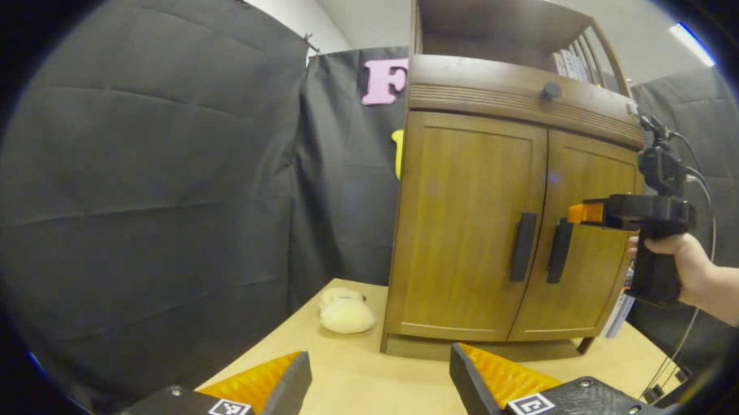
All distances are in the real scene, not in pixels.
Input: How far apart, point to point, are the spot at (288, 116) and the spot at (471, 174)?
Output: Approximately 118.2cm
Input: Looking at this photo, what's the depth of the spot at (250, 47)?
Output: Approximately 95.7cm
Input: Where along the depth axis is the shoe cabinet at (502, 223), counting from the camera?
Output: Approximately 45.0cm
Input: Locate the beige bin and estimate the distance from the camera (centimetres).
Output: Not visible
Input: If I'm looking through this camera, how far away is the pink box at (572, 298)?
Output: Pink box not found
